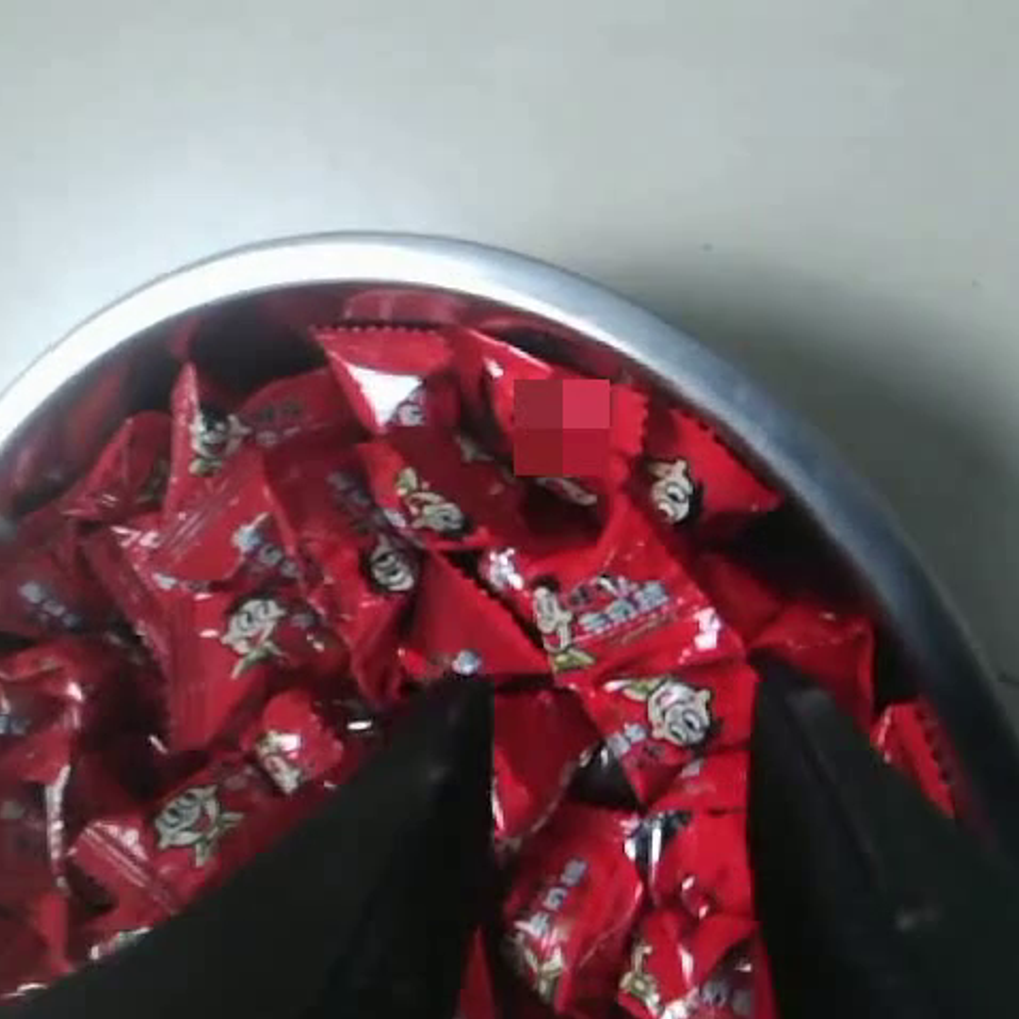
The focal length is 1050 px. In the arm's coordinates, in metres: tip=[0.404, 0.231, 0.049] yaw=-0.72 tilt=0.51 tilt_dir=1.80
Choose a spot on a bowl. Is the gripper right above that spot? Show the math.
Bowl: pixel (557, 314)
Where the gripper would land: (728, 667)
Offset right in the picture: about -0.026 m
Offset up in the picture: about 0.052 m
Picture right, in the arm's axes = (cos(yaw), sin(yaw)) = (cos(-0.72), sin(-0.72)) = (0.752, -0.659)
Picture up, in the arm's axes = (-sin(yaw), cos(yaw)) = (0.659, 0.752)
Move = offset right * picture right + offset up * picture up = -0.026 * (0.752, -0.659) + 0.052 * (0.659, 0.752) = (0.015, 0.056) m
New position = tip + move = (0.404, 0.231) + (0.015, 0.056) = (0.419, 0.287) m
Distance to move = sqrt(0.015^2 + 0.056^2) = 0.058 m
Lined up (within 0.02 m)? 0.058 >= 0.02, so no
